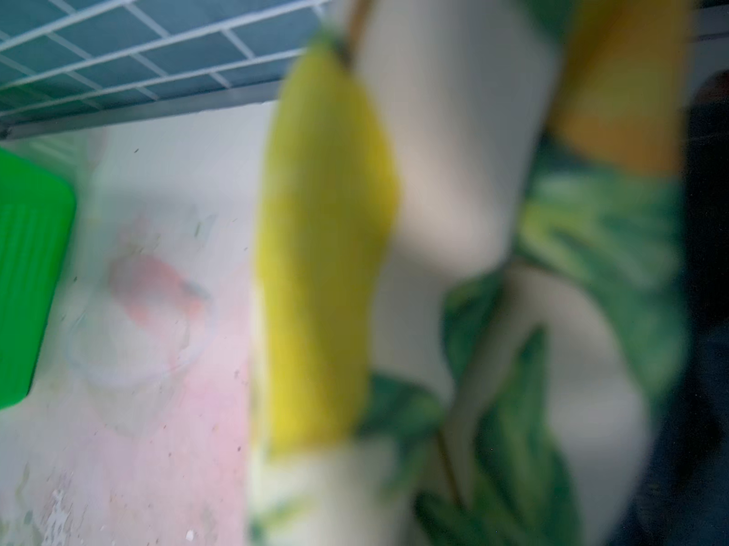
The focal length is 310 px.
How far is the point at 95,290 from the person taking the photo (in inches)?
14.84

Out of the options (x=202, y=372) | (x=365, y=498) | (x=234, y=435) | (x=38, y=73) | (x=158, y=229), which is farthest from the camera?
(x=38, y=73)

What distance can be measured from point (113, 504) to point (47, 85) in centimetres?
49.5

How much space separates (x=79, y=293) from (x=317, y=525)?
0.480m

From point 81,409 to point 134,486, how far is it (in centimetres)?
12.5

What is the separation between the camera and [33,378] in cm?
41.6

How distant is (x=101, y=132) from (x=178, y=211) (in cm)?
18.8

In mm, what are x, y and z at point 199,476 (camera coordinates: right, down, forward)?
(-163, 188, 291)

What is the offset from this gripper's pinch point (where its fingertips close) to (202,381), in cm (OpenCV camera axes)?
(-16.0, 4.9, 20.8)

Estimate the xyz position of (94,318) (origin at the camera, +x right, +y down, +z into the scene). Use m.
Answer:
(-0.338, 0.054, 0.374)

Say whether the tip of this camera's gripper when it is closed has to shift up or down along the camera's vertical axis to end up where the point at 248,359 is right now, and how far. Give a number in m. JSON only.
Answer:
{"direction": "down", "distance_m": 0.023}

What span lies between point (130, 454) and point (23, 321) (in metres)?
0.230

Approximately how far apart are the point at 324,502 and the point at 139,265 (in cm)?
37.8

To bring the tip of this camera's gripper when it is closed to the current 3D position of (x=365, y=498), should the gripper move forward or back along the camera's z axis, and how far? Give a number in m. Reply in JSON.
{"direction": "back", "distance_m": 0.022}

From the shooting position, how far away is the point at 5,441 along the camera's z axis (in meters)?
0.434

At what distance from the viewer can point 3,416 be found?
1.444 ft

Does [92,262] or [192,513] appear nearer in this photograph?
[192,513]

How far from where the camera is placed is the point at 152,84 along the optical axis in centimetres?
36.4

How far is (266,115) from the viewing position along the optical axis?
29.8 cm

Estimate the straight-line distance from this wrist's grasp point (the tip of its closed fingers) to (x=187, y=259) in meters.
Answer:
0.303

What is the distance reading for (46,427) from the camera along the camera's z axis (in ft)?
1.298

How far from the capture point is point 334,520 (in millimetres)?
65

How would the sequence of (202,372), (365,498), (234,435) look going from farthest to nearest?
(202,372) → (234,435) → (365,498)

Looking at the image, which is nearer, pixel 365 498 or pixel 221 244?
pixel 365 498

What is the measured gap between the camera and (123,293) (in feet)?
1.167

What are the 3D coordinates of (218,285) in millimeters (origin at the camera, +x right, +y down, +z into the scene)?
(-145, 13, 302)

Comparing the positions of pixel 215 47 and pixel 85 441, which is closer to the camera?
pixel 215 47
